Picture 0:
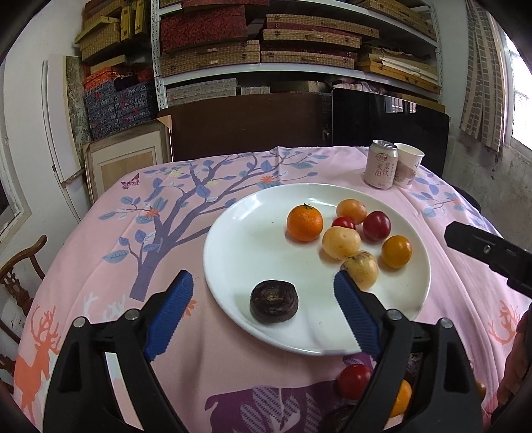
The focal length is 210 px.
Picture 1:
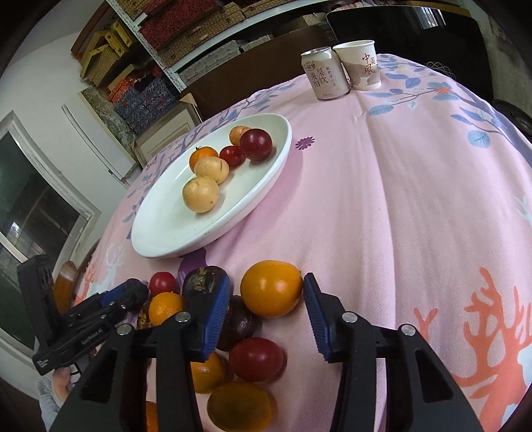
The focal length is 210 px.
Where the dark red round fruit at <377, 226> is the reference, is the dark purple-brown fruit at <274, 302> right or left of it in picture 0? left
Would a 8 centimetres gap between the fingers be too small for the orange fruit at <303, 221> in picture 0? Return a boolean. False
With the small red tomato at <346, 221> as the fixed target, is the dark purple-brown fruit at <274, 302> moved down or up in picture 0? up
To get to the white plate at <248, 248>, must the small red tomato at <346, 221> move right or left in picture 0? left
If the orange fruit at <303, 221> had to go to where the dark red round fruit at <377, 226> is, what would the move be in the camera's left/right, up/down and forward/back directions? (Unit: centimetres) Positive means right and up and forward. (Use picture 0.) [+9, -1, -1]
